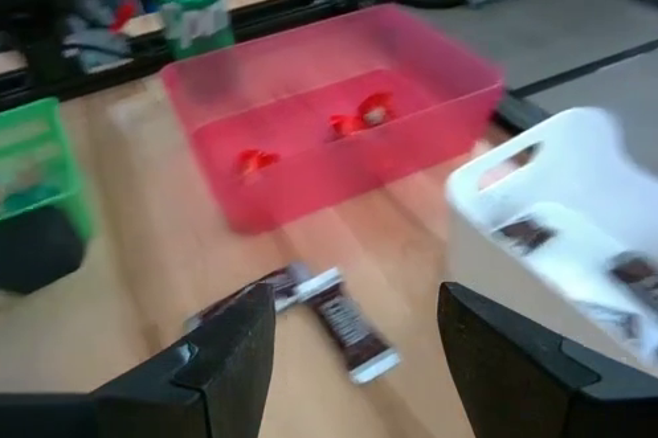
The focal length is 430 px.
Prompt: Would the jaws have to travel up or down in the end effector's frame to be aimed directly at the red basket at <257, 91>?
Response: up

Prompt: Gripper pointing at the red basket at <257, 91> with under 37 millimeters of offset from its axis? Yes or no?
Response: no

